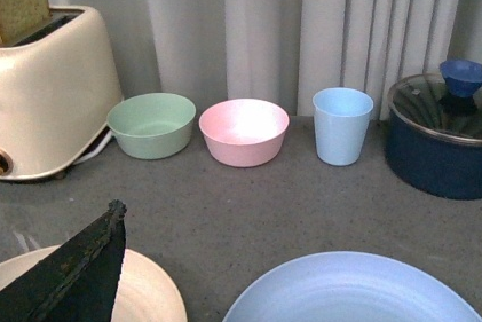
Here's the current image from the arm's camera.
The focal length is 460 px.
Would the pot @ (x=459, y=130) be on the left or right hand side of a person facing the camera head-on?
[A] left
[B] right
A
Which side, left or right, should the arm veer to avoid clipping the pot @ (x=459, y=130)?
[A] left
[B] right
A
